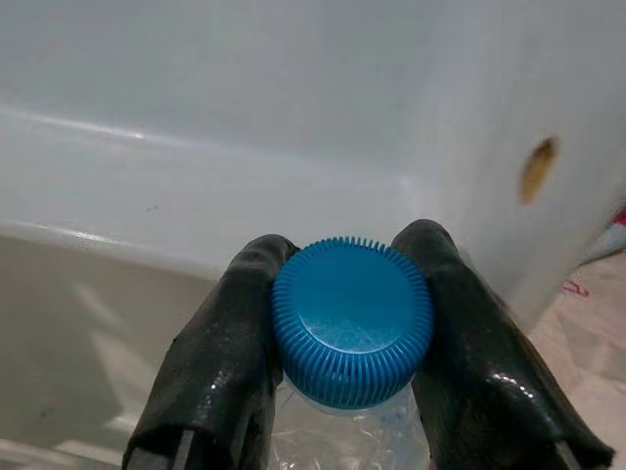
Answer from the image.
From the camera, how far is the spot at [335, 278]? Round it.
7 cm
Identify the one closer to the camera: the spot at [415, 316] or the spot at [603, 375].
the spot at [415, 316]
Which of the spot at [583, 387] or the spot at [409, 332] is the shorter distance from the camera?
the spot at [409, 332]
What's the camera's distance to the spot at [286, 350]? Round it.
7 cm
